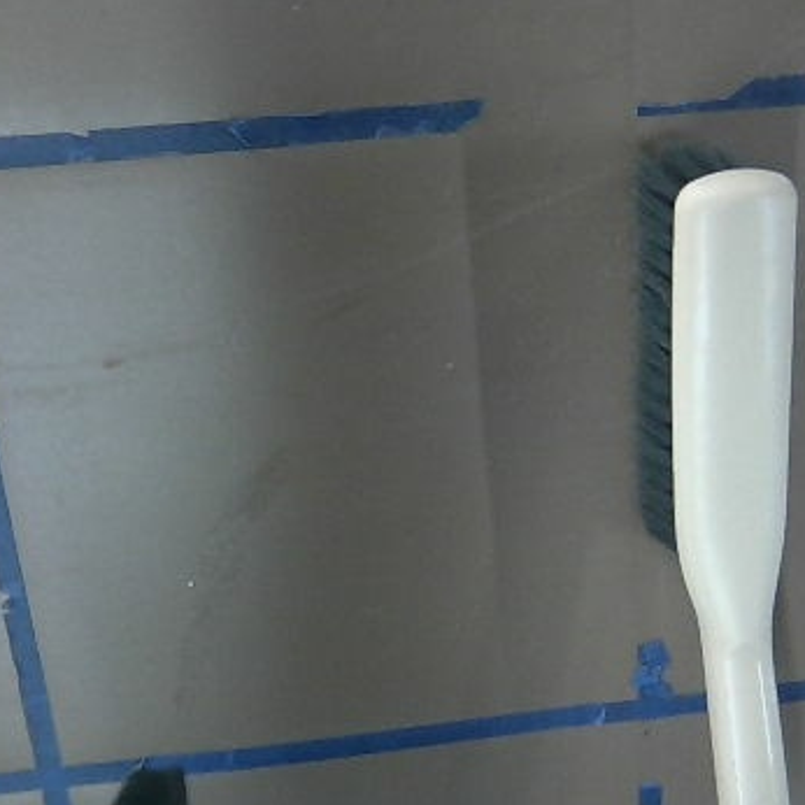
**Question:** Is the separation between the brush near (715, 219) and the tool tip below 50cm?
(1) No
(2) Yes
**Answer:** (2)

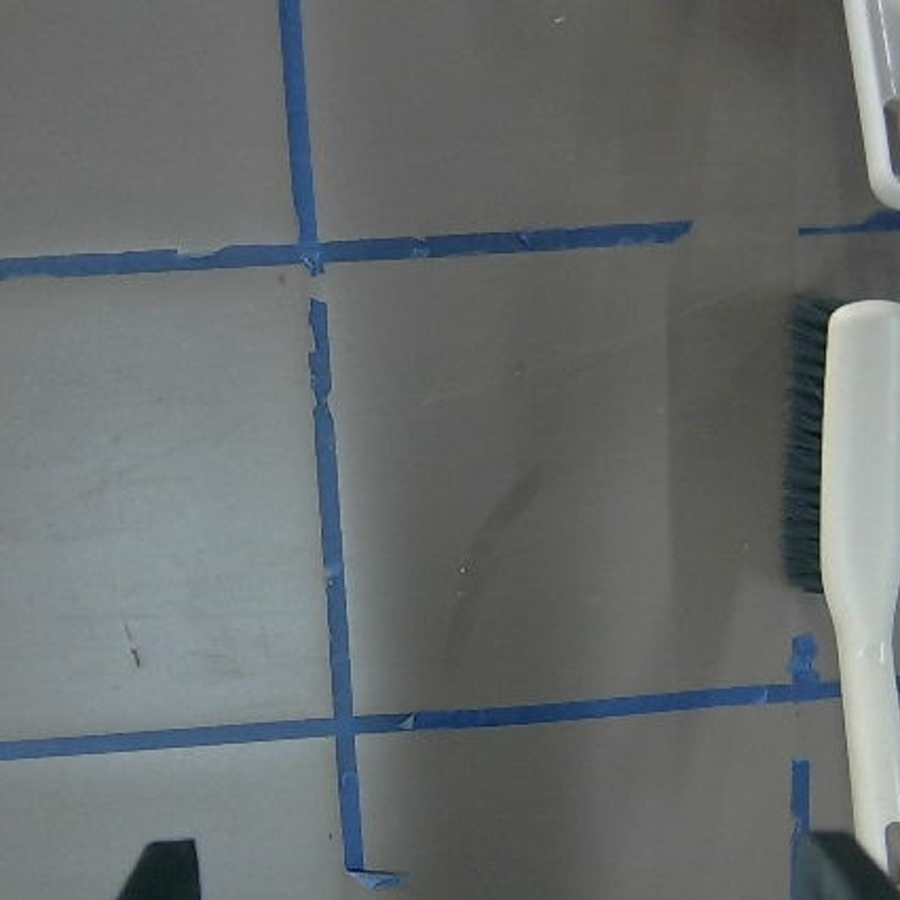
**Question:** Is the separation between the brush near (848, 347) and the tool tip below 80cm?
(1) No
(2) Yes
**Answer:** (2)

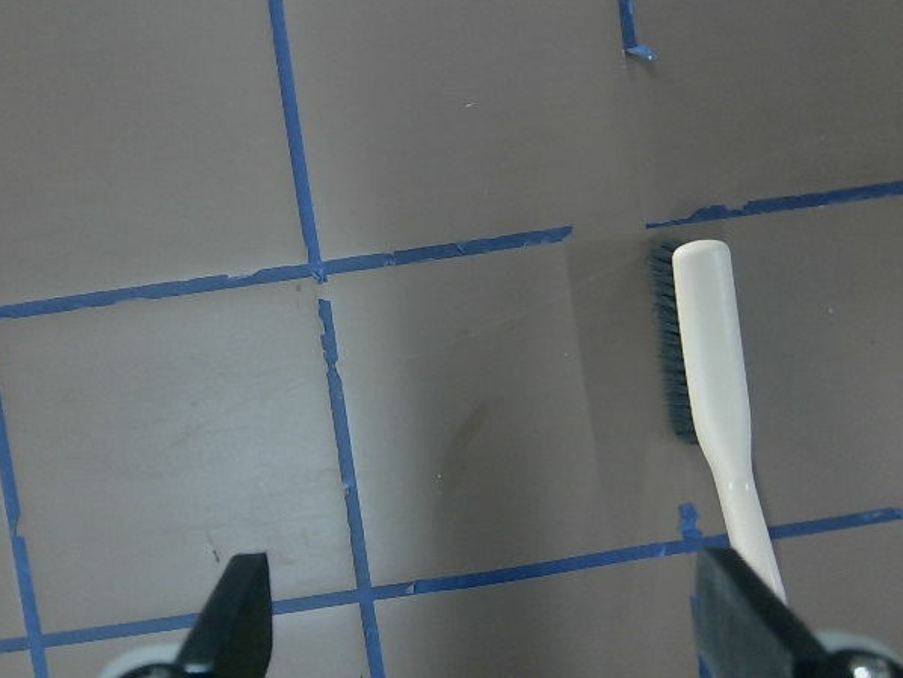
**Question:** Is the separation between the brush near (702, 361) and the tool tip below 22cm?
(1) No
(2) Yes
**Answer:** (1)

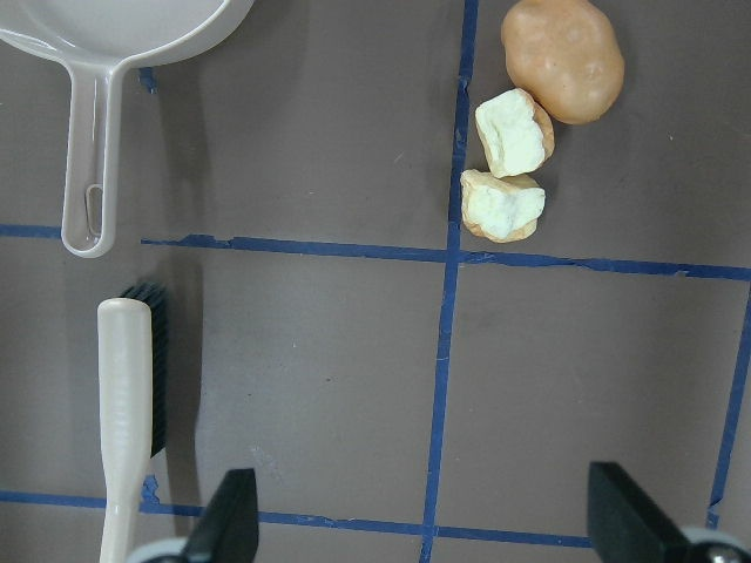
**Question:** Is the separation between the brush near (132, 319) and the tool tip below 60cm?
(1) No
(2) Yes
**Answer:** (2)

